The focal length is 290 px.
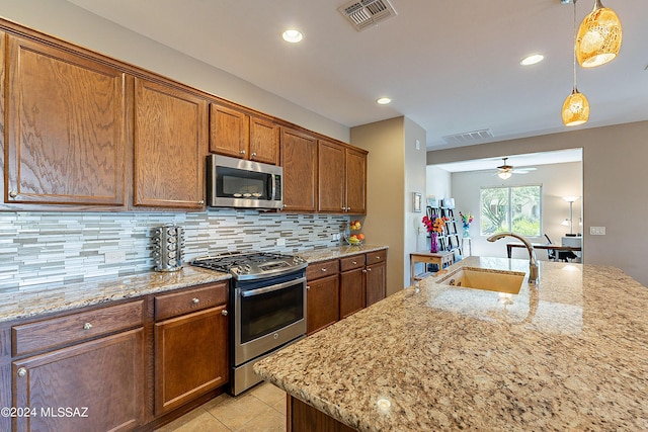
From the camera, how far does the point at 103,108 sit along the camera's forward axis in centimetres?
180

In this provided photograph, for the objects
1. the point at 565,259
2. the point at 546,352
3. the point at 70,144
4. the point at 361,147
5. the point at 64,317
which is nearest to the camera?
the point at 546,352

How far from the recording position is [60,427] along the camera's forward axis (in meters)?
1.43

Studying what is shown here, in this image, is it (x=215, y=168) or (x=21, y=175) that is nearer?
(x=21, y=175)

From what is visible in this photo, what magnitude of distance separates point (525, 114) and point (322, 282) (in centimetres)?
353

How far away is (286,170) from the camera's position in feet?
10.1

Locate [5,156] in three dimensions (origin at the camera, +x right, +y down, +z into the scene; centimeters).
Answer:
(-161, -30, 147)

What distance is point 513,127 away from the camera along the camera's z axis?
447cm

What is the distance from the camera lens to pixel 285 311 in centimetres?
250

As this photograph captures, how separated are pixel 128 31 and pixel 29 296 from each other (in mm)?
1894

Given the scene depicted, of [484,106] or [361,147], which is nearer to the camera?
[484,106]

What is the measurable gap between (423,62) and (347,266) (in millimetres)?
2198

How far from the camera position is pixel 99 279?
1.95 m

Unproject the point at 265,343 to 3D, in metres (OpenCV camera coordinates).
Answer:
(-0.46, 1.02, 2.32)

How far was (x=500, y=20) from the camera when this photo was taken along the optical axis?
2049 mm

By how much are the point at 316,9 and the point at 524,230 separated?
8104 millimetres

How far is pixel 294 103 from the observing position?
3561 mm

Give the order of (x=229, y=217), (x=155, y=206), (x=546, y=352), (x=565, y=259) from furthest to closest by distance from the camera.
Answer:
(x=565, y=259), (x=229, y=217), (x=155, y=206), (x=546, y=352)

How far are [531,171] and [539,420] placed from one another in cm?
858

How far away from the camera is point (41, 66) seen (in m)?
1.58

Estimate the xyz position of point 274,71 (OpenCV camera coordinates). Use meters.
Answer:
(-0.47, -1.38, 2.77)

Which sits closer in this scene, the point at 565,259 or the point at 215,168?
the point at 215,168

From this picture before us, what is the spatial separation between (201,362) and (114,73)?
6.50 ft
